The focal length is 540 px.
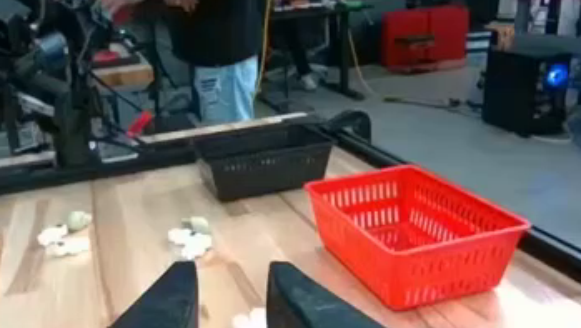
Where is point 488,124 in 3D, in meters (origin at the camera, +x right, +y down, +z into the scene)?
(1.299, -0.259, 3.955)

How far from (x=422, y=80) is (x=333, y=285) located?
464.3cm

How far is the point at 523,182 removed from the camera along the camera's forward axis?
3.014 meters

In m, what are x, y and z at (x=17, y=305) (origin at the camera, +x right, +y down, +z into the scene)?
(-0.229, 0.119, 0.418)

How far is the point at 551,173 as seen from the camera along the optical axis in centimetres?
310.6

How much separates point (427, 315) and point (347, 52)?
4.375 meters

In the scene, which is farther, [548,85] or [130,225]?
[548,85]

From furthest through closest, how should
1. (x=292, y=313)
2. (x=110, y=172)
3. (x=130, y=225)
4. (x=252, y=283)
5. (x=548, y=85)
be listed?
1. (x=548, y=85)
2. (x=110, y=172)
3. (x=130, y=225)
4. (x=252, y=283)
5. (x=292, y=313)

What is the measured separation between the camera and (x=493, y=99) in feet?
12.748

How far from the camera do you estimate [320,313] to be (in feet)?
0.272

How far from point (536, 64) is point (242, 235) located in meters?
3.467

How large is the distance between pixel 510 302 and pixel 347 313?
1.231 ft

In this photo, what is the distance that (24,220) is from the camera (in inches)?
23.09

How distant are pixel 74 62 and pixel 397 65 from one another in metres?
4.435

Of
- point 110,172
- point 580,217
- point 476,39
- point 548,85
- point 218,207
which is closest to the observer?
point 218,207

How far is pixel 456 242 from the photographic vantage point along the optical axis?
39.0 cm

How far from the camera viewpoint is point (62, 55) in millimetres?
613

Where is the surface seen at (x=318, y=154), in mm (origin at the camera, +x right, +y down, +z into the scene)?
(29, -11, 633)

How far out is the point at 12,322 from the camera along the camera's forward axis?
39.5 cm

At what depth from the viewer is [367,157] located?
73.9cm

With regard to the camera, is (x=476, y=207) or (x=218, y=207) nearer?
(x=476, y=207)

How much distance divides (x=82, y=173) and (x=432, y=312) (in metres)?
0.496

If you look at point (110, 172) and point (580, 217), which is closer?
point (110, 172)
